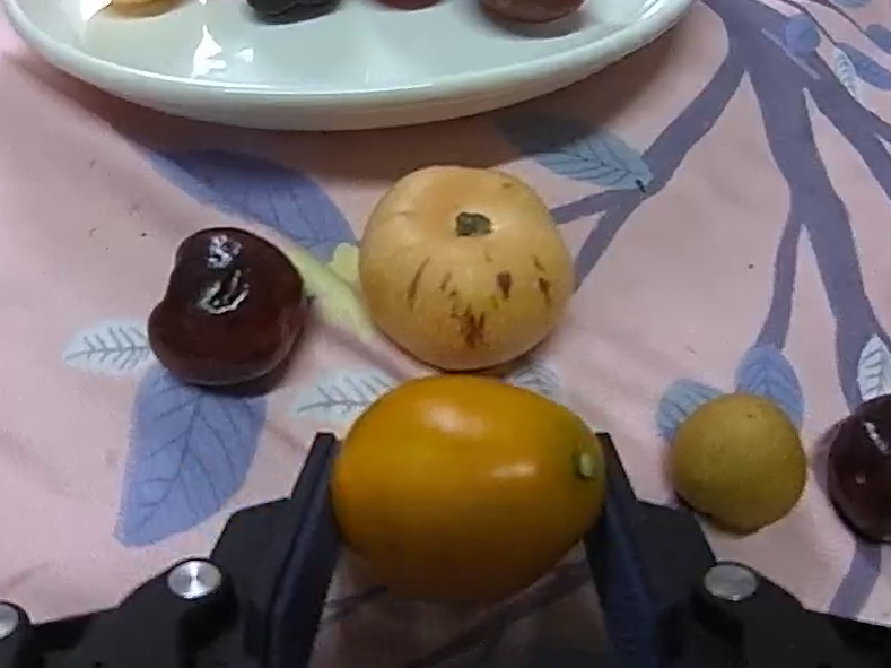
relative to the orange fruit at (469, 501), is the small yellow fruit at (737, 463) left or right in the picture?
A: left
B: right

B

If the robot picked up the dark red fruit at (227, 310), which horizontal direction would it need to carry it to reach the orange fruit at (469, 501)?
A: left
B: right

B

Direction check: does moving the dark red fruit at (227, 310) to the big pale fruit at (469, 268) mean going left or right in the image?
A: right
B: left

A

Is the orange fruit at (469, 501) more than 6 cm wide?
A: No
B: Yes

A

